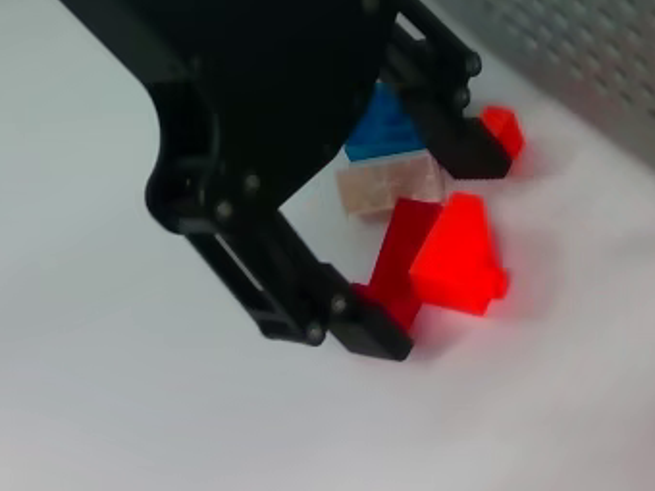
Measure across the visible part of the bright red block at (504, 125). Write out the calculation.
True size ≈ 1.7 cm
Opposite edges: (489, 107), (523, 148)
Apparent size = sqrt((523 - 489)^2 + (148 - 107)^2) = 53 px
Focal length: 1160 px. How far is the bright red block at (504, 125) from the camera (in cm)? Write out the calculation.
Distance from the camera = focal length * true size / apparent size = 1160 * 1.7 / 53 = 37.2 cm
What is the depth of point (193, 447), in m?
0.347
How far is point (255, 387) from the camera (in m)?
0.352
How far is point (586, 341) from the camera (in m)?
0.317
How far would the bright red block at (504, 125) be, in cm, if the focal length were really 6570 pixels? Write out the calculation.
Distance from the camera = focal length * true size / apparent size = 6570 * 1.7 / 53 = 210.7 cm
